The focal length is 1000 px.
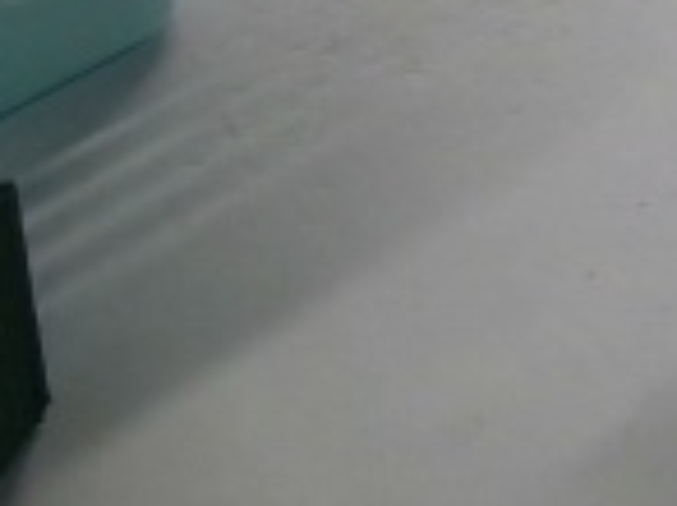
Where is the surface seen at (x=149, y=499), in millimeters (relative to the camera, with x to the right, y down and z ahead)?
(-18, 23, 97)

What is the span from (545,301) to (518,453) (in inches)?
0.65

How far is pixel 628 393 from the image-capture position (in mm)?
98

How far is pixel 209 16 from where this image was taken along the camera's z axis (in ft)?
0.40

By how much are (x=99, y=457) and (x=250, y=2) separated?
0.06m

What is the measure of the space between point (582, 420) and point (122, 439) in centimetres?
4.5

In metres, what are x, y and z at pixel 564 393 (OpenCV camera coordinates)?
(0.023, 0.014, 0.098)

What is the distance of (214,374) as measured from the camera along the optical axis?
10.2cm

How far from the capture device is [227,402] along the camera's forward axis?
3.95 inches

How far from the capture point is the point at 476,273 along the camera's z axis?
0.343 feet

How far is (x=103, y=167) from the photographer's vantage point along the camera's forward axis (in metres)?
0.11

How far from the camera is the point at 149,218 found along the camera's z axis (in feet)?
0.36

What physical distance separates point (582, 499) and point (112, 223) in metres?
0.06

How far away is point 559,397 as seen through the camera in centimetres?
9.8

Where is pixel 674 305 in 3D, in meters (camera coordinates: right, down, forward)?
(0.035, 0.006, 0.102)

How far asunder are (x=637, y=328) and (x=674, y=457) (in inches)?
0.54

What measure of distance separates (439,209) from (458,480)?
3.0 cm

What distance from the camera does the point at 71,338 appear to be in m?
0.10
